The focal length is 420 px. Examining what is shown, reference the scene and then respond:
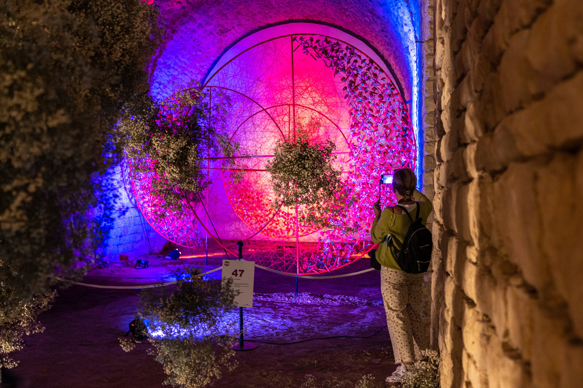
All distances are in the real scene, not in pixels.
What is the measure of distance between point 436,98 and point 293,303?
3.60 meters

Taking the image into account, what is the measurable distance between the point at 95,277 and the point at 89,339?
290 cm

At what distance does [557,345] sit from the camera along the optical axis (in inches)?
33.0

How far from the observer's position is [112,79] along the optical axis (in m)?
2.26

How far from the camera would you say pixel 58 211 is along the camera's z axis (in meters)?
1.96

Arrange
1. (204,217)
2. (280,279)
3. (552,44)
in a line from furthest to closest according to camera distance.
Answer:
(204,217), (280,279), (552,44)

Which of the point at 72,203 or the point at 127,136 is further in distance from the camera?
the point at 127,136

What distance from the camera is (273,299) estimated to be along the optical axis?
573 centimetres

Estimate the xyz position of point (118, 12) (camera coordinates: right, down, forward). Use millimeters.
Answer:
(-964, -1013, 2340)

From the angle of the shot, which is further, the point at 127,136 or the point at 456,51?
the point at 127,136

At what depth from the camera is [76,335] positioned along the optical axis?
4.32 m

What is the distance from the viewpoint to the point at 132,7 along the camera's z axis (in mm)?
2482

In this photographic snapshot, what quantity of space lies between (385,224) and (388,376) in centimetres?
119

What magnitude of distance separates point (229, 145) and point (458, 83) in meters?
3.69

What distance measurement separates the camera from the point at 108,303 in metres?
5.51

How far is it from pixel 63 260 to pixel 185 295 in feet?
2.76

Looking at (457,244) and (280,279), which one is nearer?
(457,244)

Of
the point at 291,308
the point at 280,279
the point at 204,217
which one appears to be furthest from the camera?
the point at 204,217

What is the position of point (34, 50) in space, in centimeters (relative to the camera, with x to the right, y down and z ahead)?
(-110, -62, 180)

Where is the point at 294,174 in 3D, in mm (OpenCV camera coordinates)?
(30, -209, 4539)

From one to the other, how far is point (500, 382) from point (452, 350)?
79 centimetres

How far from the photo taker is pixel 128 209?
8.31 metres

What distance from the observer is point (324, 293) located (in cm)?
608
